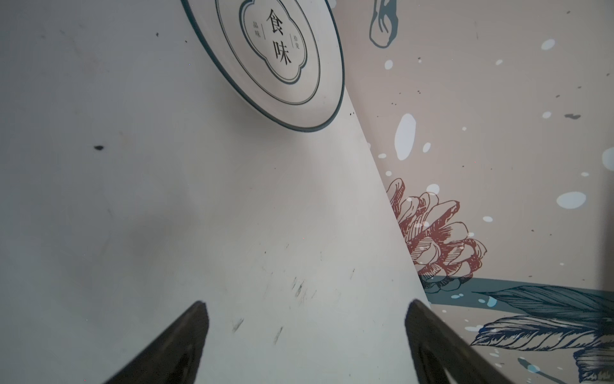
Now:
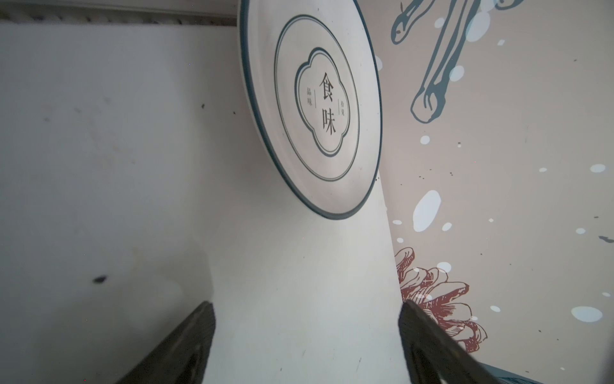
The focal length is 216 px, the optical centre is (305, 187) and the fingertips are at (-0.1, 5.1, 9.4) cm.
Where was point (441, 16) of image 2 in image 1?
out of view
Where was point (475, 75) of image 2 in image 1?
out of view
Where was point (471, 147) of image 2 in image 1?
[430, 59]
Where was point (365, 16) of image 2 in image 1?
out of view
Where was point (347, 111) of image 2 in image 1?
[303, 45]
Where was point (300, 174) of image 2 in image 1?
[258, 95]
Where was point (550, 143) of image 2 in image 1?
[500, 32]
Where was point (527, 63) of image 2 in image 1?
out of view
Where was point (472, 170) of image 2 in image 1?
[436, 81]
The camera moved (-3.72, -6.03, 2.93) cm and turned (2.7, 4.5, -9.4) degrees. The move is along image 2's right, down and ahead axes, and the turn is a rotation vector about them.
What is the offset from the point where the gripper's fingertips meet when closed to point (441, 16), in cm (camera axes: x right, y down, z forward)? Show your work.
Same point in image 1: out of view, so can't triangulate
Estimated depth: about 19.9 cm
Right of the camera: about 12.6 cm
Down from the camera: about -14.7 cm
Offset = (right, down, depth) - fingertips = (12.6, -14.7, 19.9) - (-0.1, 5.1, 9.4) = (12.7, -19.8, 10.5) cm
Would closing now pinch that exact spot? no
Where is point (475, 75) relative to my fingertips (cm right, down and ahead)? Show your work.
Same point in image 1: out of view, so can't triangulate
Estimated depth: about 20.7 cm
Right of the camera: about 16.3 cm
Down from the camera: about -10.0 cm
Offset = (right, down, depth) - fingertips = (16.3, -10.0, 20.7) - (-0.1, 5.1, 9.4) = (16.4, -15.1, 11.3) cm
Would closing now pinch that exact spot? no
